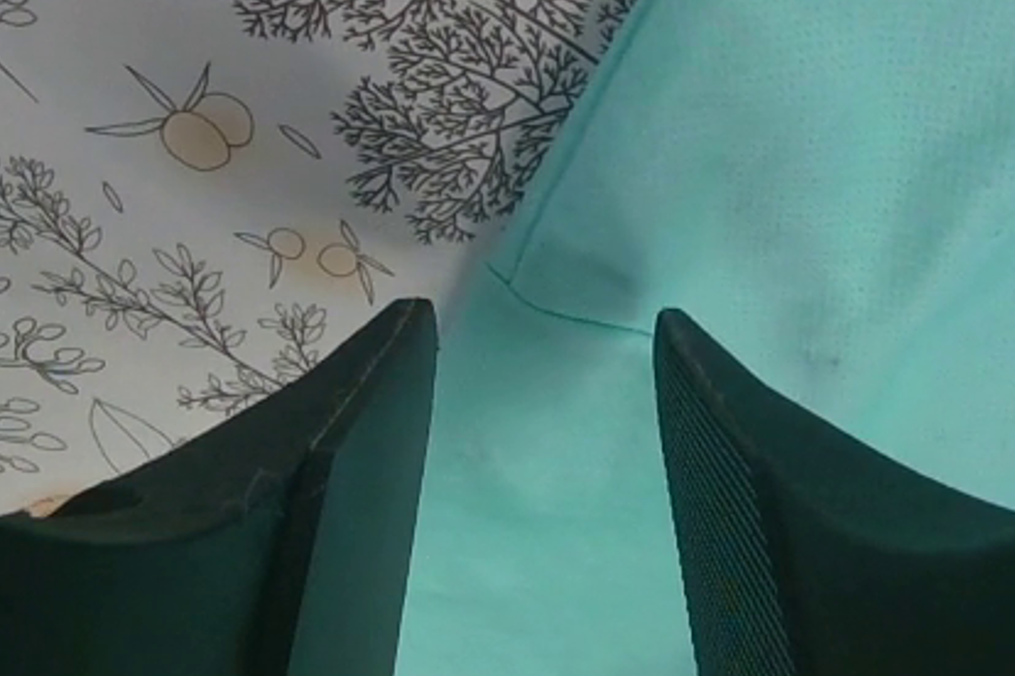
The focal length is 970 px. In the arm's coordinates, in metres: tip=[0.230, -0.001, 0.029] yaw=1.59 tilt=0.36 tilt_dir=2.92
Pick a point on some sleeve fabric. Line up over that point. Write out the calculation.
Sleeve fabric: pixel (957, 57)
Spot straight below the gripper: (529, 276)
Offset right in the image ≈ 0.064 m
Offset up in the image ≈ 0.040 m
Image right, in the arm's axes = (cos(yaw), sin(yaw)) = (cos(1.59), sin(1.59)) = (-0.019, 1.000)
Image up, in the arm's axes = (-sin(yaw), cos(yaw)) = (-1.000, -0.019)
Move = offset right × image right + offset up × image up = 0.064 × (-0.019, 1.000) + 0.040 × (-1.000, -0.019) = (-0.041, 0.063) m
New position = tip + move = (0.230, -0.001) + (-0.041, 0.063) = (0.189, 0.062) m
Distance to move = √((-0.041)² + 0.063²) = 0.075 m
Already lined up (within 0.02 m)? 0.075 ≥ 0.02, so no
